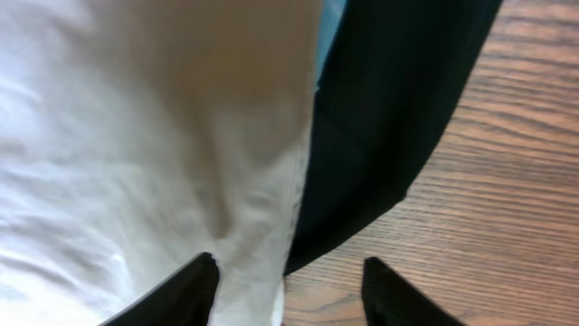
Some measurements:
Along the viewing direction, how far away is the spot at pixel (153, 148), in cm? 9.3 cm
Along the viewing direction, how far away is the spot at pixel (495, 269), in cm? 14.2 cm
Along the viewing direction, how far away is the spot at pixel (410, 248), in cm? 14.3 cm
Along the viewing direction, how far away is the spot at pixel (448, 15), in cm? 9.0 cm
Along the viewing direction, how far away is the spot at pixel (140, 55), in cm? 7.9 cm
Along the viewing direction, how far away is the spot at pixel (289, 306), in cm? 17.8 cm
